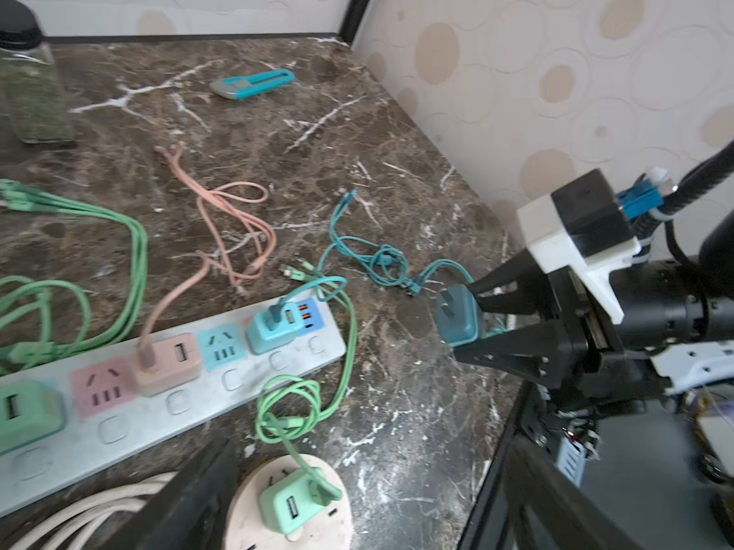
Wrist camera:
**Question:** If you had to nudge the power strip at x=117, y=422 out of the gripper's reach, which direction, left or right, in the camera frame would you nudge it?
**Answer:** Left.

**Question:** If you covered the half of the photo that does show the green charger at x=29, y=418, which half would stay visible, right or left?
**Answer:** Right.

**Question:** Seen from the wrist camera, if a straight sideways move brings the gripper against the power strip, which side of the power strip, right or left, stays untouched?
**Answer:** Left.

